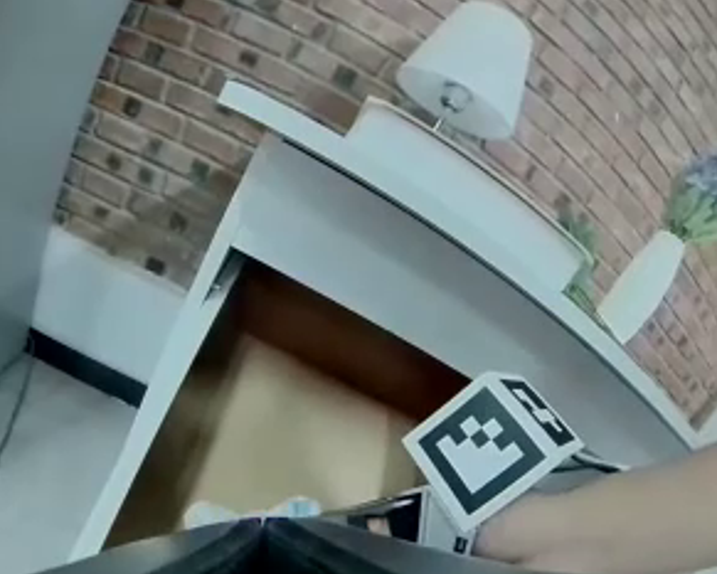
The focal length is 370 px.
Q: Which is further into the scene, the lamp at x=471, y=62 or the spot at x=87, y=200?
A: spot at x=87, y=200
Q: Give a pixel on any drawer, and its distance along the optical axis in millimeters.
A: x=262, y=420, 328 mm
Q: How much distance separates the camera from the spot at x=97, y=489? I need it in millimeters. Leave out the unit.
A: 549
